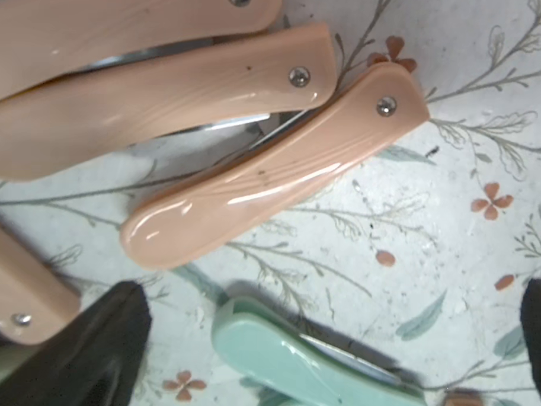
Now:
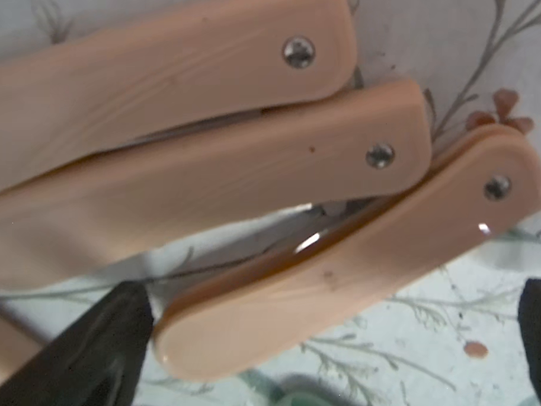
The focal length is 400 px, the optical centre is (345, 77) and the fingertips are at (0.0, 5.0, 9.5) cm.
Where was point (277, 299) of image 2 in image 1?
[221, 193]
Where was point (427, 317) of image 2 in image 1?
[345, 227]
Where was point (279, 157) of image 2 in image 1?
[225, 74]
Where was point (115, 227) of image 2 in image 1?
[98, 127]
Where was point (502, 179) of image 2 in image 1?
[389, 99]
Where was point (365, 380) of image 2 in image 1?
[296, 286]
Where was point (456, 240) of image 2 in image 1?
[358, 148]
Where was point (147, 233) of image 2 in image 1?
[124, 132]
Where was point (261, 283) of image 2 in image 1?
[208, 181]
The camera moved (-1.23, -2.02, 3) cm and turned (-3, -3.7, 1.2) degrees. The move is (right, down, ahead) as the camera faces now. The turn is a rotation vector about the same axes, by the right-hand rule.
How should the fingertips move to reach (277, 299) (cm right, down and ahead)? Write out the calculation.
In image 1: (221, 193)
Lens distortion: small
Corrected for the turn = (221, 193) rotated by (3, 3.7, -1.2) degrees = (252, 171)
Parallax in y = 171 - 299 = -128 px
Pixels from centre = 171 - 77 = 94 px
Depth = (focal length · move down - pixels from centre · move ahead) / parallax = (400 · (-2.02) - 94 · 3) / (-128) = (-808 - 282) / (-128) = -1090 / (-128) = 8.5 cm
Right of the camera ≈ -1.4 cm
Down from the camera ≈ 4.4 cm
Offset = (right, down, depth) - fingertips = (-1.4, 4.4, 8.5) - (0.0, 5.0, 9.5) = (-1.4, -0.6, -1.0) cm
Would closing now pinch that exact spot? yes
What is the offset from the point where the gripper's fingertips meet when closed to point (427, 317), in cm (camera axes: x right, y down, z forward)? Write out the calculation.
In image 1: (345, 227)
Lens distortion: small
Corrected for the turn = (345, 227) rotated by (3, 3.7, -1.2) degrees = (374, 204)
Parallax in y = 204 - 317 = -113 px
Pixels from centre = 204 - 77 = 127 px
Depth = (focal length · move down - pixels from centre · move ahead) / parallax = (400 · (-2.02) - 127 · 3) / (-113) = (-808 - 381) / (-113) = -1189 / (-113) = 10.5 cm
Right of the camera ≈ 2.2 cm
Down from the camera ≈ 5.9 cm
Offset = (right, down, depth) - fingertips = (2.2, 5.9, 10.5) - (0.0, 5.0, 9.5) = (2.2, 0.9, 1.0) cm
Would closing now pinch that exact spot? maybe
